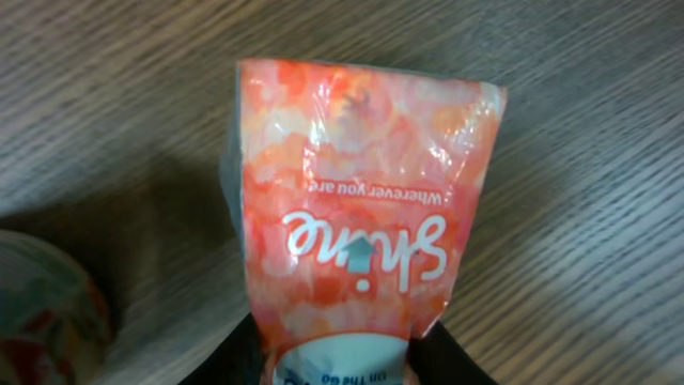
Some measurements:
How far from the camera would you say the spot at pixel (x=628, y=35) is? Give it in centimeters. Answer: 13.3 centimeters
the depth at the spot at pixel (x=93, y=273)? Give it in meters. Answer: 0.117 meters
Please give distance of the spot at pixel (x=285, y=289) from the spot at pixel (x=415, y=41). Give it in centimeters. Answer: 9.7 centimeters
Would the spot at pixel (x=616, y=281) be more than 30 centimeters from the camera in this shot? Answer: no
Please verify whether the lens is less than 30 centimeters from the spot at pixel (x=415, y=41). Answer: yes
